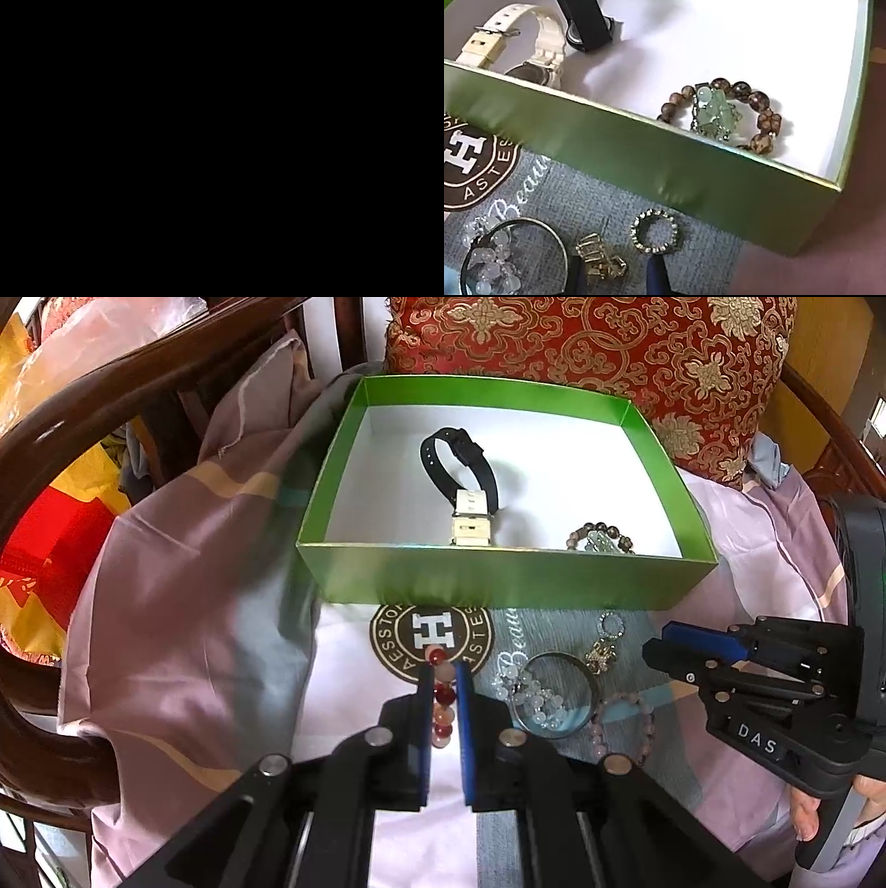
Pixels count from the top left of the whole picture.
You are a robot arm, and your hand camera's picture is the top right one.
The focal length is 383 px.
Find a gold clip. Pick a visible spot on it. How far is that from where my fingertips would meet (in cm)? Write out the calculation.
Where the fingertips would meet: pixel (622, 276), depth ≈ 12.9 cm
Gold clip: pixel (603, 259), depth ≈ 17.6 cm
Forward = object depth − fingertip depth = 17.6 − 12.9 = 4.7 cm
Right of the fingertips ≈ -0.8 cm
Down from the fingertips ≈ 0.5 cm
Total distance = √(forward² + right² + down²) = √(4.7² + (-0.8)² + 0.5²) = 4.8 cm
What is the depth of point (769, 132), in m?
0.186
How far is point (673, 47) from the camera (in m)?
0.236
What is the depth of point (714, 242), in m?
0.173
